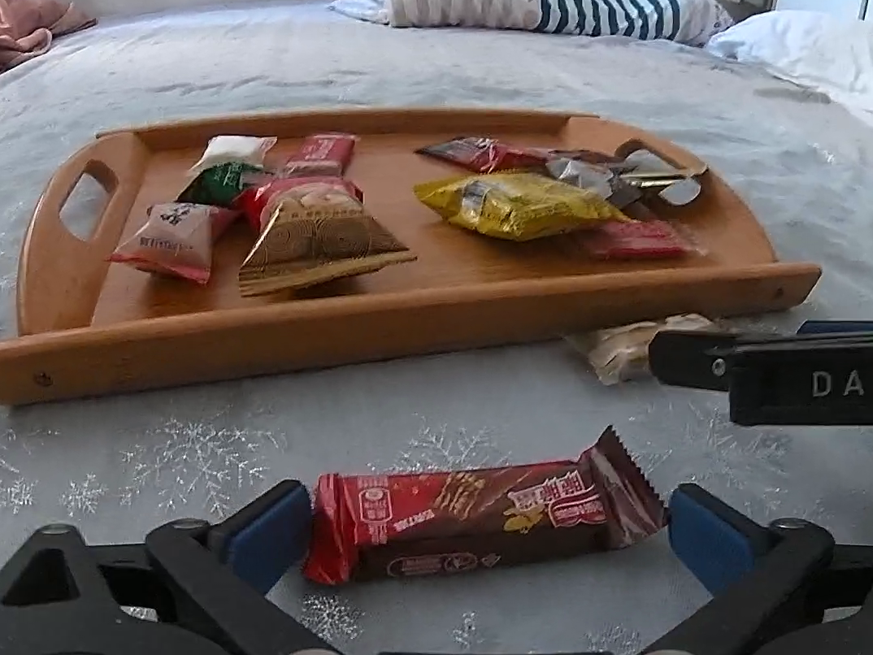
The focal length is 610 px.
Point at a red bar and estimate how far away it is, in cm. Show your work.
Pixel: (484, 522)
Edge pixels: (472, 469), (488, 567)
Apparent size = √((488 - 472)² + (567 - 469)²) = 99 px
Actual size ≈ 2.5 cm
Depth = focal length · actual size / apparent size = 610 · 2.5 / 99 = 15.4 cm
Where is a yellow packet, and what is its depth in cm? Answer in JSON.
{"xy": [524, 206], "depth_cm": 26.8}
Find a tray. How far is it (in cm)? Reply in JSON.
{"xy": [370, 351], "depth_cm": 20.9}
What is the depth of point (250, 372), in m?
0.196
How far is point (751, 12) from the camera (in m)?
1.635
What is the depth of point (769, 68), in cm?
113.8
